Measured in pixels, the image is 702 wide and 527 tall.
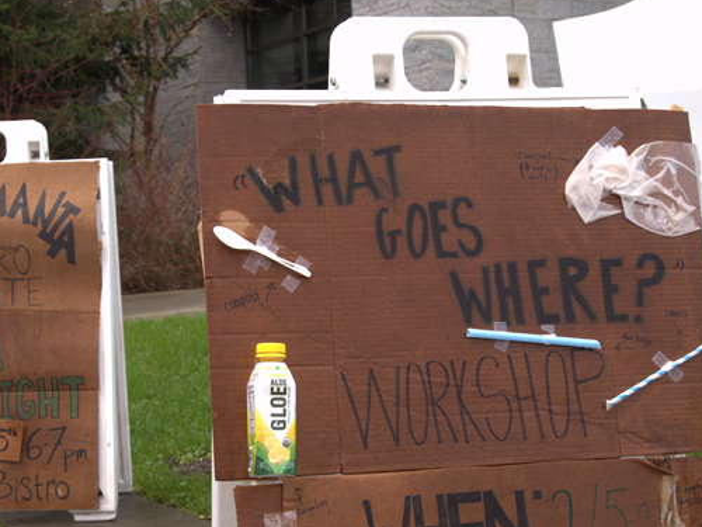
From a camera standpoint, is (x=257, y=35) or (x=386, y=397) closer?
(x=386, y=397)

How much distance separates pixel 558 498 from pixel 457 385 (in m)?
0.33

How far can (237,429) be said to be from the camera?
2.29 m

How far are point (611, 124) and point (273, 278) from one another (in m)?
0.89

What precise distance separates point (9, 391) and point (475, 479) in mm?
2432

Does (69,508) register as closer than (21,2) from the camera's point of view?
Yes

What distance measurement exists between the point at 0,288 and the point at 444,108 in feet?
7.80

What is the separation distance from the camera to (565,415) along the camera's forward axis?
2.50 m

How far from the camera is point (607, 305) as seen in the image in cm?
257

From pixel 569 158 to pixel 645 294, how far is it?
0.35 meters

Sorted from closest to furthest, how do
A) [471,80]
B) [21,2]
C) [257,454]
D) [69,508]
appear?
[257,454] → [471,80] → [69,508] → [21,2]

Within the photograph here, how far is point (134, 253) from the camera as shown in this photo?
510 inches

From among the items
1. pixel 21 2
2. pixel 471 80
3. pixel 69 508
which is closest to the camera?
pixel 471 80

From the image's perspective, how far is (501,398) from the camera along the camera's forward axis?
2.48 m

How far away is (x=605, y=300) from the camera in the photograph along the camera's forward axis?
257cm

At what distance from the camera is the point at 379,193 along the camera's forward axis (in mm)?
2487

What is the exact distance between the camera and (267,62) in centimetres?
1855

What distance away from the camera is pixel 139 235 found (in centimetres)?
1304

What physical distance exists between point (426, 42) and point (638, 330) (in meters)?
11.6

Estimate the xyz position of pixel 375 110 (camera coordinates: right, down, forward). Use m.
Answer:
(0.05, -0.34, 2.53)

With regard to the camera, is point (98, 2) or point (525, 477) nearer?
point (525, 477)

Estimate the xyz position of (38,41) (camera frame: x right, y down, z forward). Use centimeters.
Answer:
(-398, -282, 1411)

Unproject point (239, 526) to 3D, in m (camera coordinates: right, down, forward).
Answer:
(-0.23, 0.54, 2.22)
